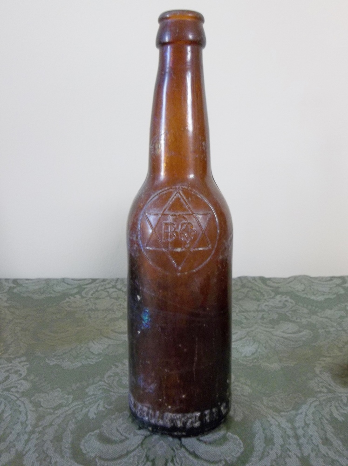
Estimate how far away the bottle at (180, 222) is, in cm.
26.0
